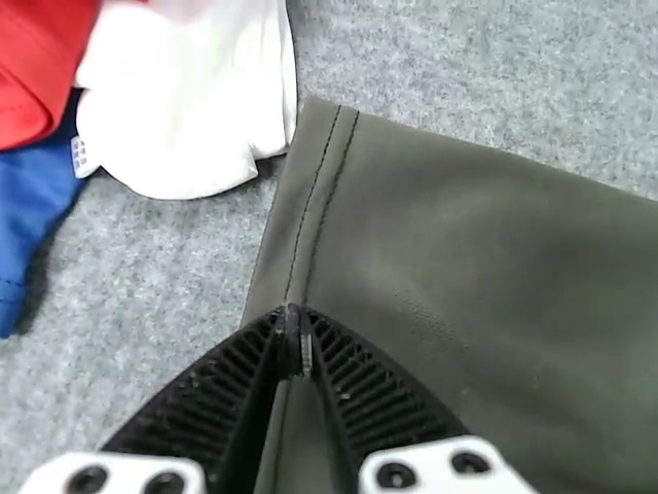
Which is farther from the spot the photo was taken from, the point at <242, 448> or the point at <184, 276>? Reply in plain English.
Looks like the point at <184, 276>.
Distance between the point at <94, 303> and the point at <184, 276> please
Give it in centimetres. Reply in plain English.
About 3.0 cm.
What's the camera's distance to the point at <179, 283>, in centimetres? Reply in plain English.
The point at <179, 283> sits about 15.5 cm away.
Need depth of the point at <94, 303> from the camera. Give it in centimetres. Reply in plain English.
Somewhere near 15.3 cm.
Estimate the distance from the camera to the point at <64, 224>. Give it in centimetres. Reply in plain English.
It's 15.8 cm away.
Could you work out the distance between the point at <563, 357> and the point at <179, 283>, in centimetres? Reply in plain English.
My estimate is 12.4 cm.
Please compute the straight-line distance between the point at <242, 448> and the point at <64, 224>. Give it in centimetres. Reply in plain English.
Straight line: 11.0 cm.
